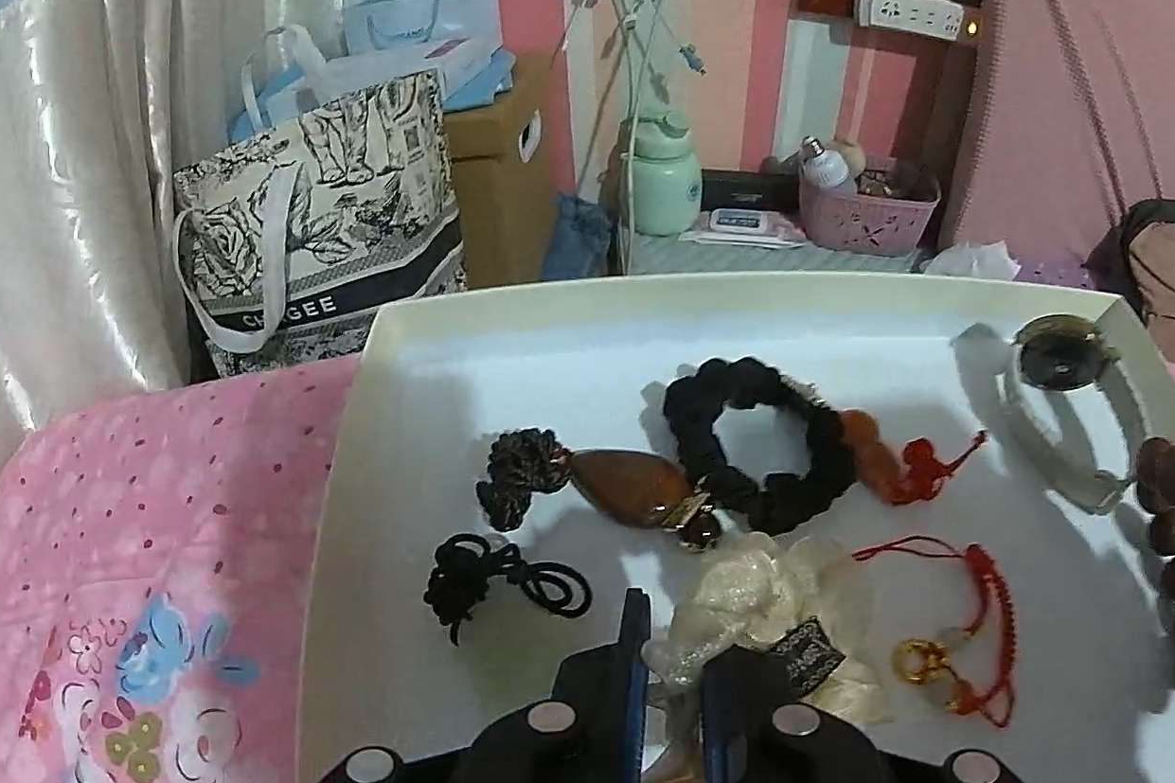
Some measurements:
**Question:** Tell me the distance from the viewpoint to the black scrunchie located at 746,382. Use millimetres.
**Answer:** 195 millimetres from the camera.

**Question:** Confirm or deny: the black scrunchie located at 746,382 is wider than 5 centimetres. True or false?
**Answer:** true

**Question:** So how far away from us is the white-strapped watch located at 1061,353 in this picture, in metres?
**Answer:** I'd say 0.194 metres.

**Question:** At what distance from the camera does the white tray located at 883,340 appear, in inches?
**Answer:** I'd say 8.8 inches.

